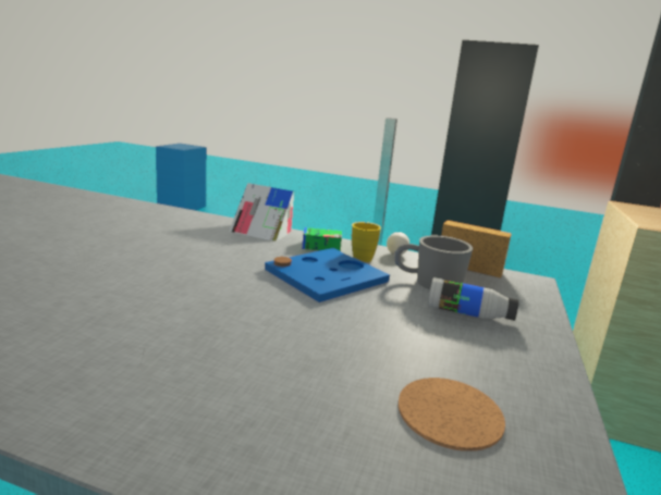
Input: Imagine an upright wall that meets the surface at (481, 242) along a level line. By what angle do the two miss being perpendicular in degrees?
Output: 90
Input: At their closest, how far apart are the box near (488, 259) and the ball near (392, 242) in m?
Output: 0.06
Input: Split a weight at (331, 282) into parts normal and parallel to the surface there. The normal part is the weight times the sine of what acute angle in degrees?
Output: 90
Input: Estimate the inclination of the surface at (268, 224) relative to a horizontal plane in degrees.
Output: 52
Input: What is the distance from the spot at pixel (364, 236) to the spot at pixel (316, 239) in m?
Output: 0.10
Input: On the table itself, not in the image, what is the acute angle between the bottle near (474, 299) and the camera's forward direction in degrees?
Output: 72
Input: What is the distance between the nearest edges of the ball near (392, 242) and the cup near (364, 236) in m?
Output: 0.03
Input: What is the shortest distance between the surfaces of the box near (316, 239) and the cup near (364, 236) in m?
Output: 0.02
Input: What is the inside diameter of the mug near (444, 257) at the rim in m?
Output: 0.07
